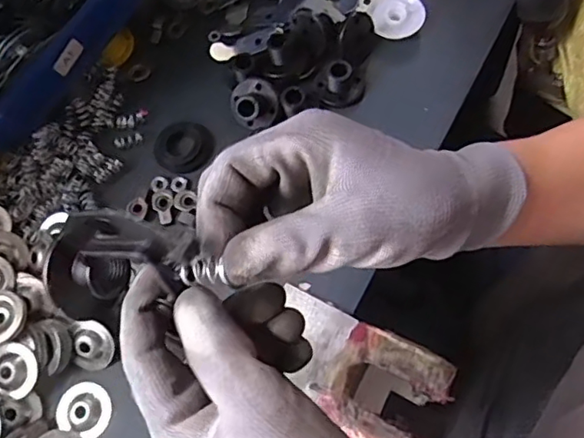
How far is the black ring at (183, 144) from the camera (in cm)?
48.2
